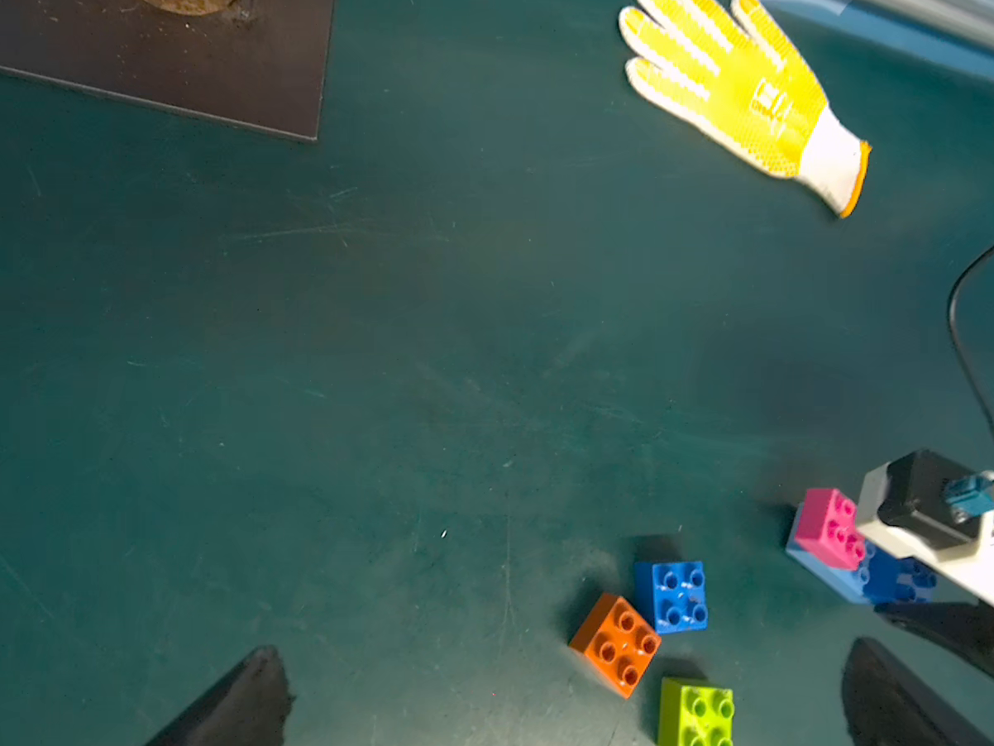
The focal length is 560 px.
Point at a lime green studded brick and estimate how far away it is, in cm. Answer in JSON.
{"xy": [700, 709], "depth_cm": 27.5}
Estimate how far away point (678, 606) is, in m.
0.285
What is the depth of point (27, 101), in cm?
24.2
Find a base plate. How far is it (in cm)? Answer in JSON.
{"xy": [49, 22], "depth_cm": 25.2}
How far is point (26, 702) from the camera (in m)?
0.198
